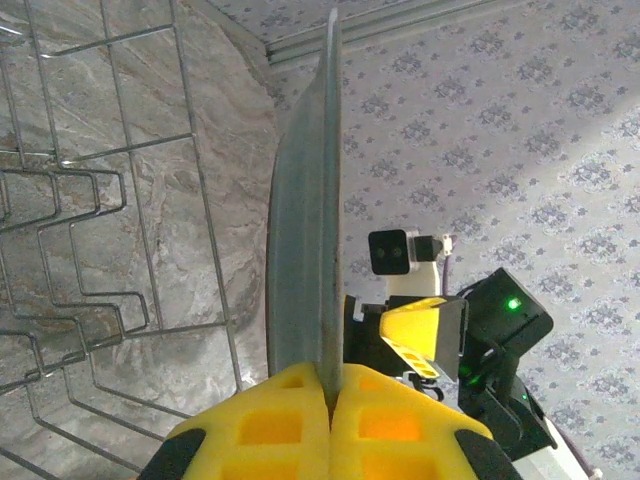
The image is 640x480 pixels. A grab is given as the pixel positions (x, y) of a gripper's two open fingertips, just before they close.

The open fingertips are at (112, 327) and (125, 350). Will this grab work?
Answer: Yes

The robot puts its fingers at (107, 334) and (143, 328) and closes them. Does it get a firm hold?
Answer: Yes

